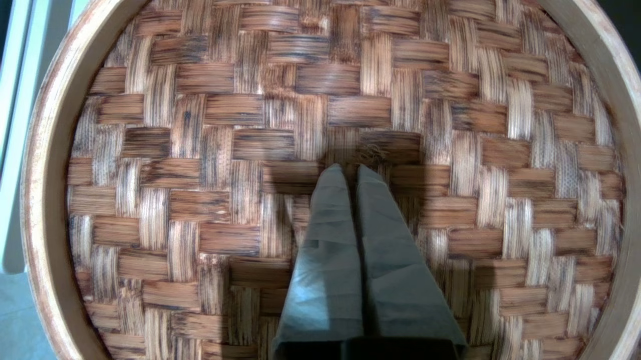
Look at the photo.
Question: How much distance separates the camera from the woven lid at (200, 149)? Use a full sentence.
Answer: The woven lid at (200, 149) appears at a camera distance of 12.8 cm.

Question: What is the direct line distance between the small frayed loop handle at (371, 148) and the woven lid at (200, 149)? Use a full sentence.
Answer: Measured point to point, the small frayed loop handle at (371, 148) and the woven lid at (200, 149) are 6.8 cm apart.

Question: Work out how far pixel (487, 300) is from pixel (610, 207). Use a full sentence.
Answer: Pixel (610, 207) lies at a distance from pixel (487, 300) of about 7.0 cm.

